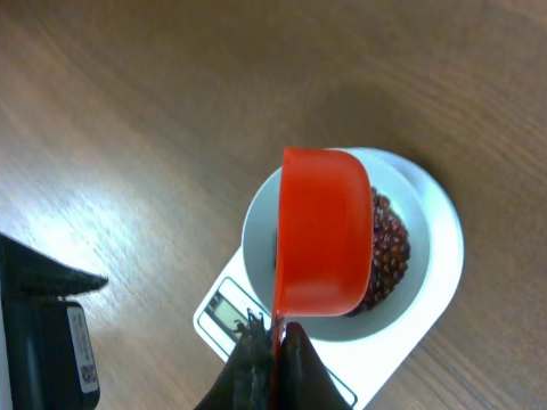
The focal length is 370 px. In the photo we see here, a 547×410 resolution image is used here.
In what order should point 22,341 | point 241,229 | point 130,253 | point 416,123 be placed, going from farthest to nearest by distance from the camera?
point 130,253 → point 241,229 → point 416,123 → point 22,341

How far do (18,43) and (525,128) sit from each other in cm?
60.5

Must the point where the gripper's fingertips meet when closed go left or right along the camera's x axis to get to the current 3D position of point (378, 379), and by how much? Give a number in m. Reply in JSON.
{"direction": "right", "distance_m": 0.074}

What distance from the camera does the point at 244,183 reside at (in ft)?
1.150

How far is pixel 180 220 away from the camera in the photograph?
369 mm

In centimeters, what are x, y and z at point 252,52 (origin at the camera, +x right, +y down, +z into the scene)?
(-2.1, -15.2, 36.9)

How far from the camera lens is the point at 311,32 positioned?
34.9 centimetres

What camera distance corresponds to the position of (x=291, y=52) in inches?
13.91

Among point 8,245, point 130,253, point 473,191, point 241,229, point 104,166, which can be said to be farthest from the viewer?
point 104,166

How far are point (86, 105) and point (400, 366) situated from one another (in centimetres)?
43.2

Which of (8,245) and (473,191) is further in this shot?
(473,191)

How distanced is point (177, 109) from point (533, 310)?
14.21 inches

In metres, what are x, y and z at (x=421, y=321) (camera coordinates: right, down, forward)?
(0.103, 0.081, 0.254)

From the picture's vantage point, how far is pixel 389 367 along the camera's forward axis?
262 mm

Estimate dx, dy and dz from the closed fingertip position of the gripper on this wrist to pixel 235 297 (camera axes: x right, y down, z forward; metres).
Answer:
(-0.034, 0.044, 0.219)

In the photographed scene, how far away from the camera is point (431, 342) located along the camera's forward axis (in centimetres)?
27.5

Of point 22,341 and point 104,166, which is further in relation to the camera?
point 104,166

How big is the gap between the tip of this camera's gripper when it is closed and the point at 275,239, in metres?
0.174

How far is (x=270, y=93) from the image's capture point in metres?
0.354

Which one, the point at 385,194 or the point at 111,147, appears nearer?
the point at 385,194

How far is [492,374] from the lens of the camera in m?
0.258

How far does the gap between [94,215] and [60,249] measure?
0.059 m

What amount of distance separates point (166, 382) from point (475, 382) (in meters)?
0.264

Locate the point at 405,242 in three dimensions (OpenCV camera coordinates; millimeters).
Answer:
(90, 25, 250)

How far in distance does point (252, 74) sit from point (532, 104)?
24.1cm

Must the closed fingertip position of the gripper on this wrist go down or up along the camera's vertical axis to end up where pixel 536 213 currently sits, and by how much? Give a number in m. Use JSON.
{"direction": "up", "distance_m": 0.028}

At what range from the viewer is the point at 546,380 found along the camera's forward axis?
0.247 m
